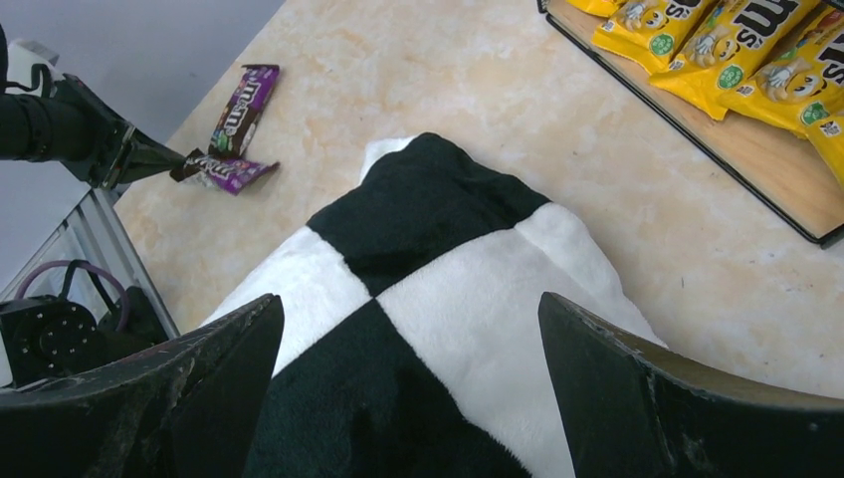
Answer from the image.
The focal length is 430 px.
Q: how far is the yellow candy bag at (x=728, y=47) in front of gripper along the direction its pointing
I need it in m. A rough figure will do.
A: 0.21 m
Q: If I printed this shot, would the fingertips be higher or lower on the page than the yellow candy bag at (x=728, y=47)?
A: lower
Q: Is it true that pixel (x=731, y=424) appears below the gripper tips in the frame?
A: yes
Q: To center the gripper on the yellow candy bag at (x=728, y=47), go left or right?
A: right
